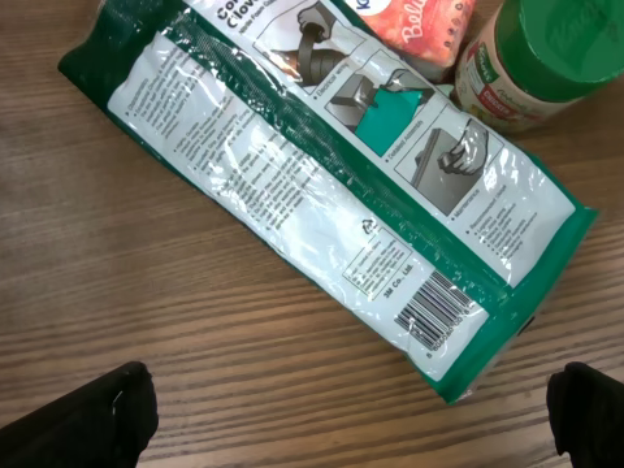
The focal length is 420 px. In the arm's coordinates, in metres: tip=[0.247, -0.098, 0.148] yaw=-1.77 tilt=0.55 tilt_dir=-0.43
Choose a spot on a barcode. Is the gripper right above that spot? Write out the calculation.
Barcode: at (430, 316)
Going straight down, the gripper lands at: (320, 310)
Gap right in the image ≈ 0.058 m
Gap up in the image ≈ 0.000 m
Image right, in the arm's axes = (cos(yaw), sin(yaw)) = (cos(-1.77), sin(-1.77)) = (-0.198, -0.980)
Image up, in the arm's axes = (-sin(yaw), cos(yaw)) = (0.980, -0.198)
Move = gap right × image right + gap up × image up = 0.058 × (-0.198, -0.980) + 0.000 × (0.980, -0.198) = (-0.011, -0.057) m
Target = tip + move = (0.247, -0.098) + (-0.011, -0.057) = (0.236, -0.155) m
Distance to move = √((-0.011)² + (-0.057)²) = 0.058 m
Lined up (within 0.02 m)? 0.058 ≥ 0.02, so no
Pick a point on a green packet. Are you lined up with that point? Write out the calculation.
Green packet: at (423, 219)
Going straight down, the gripper lands at: (320, 310)
Gap right in the image ≈ 0.052 m
Gap up in the image ≈ 0.052 m
Image right, in the arm's axes = (cos(yaw), sin(yaw)) = (cos(-1.77), sin(-1.77)) = (-0.198, -0.980)
Image up, in the arm's axes = (-sin(yaw), cos(yaw)) = (0.980, -0.198)
Move = gap right × image right + gap up × image up = 0.052 × (-0.198, -0.980) + 0.052 × (0.980, -0.198) = (0.041, -0.061) m
Target = tip + move = (0.247, -0.098) + (0.041, -0.061) = (0.288, -0.159) m
Distance to move = √(0.041² + (-0.061)²) = 0.073 m
Lined up (within 0.02 m)? 0.073 ≥ 0.02, so no
